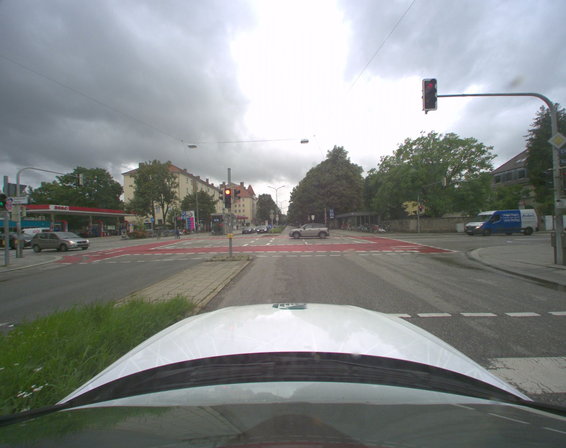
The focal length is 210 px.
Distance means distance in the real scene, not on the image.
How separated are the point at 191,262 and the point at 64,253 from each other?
41.9 feet

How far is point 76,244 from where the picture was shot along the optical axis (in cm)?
1672

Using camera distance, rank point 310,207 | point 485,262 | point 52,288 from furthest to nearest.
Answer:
1. point 310,207
2. point 485,262
3. point 52,288

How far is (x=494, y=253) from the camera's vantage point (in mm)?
9399

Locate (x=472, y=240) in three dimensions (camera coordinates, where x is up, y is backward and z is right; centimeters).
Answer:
(-130, -1562, 1367)

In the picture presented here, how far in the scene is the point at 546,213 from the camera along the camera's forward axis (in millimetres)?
29392

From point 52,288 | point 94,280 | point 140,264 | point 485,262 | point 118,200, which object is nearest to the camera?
point 52,288

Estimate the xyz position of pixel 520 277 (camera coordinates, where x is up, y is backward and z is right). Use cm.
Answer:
(-147, -582, 641)

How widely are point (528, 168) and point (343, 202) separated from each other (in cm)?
2784

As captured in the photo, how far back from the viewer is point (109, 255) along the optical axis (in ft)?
42.8

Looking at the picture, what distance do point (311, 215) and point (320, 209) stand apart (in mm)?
3620

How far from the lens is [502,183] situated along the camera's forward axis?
122 ft

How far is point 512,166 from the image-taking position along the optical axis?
3882 cm

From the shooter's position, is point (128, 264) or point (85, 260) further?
point (85, 260)

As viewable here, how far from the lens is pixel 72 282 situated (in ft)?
21.1

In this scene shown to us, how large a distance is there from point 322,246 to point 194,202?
47533 millimetres

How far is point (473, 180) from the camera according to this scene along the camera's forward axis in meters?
25.2

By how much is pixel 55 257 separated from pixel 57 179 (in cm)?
6412

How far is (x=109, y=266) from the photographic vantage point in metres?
9.32

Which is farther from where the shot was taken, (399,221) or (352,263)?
(399,221)

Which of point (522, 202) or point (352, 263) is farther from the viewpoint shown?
point (522, 202)

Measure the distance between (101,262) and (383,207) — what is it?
115 feet

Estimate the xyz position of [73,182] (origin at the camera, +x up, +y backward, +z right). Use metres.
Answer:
(10.08, -54.43, -55.00)
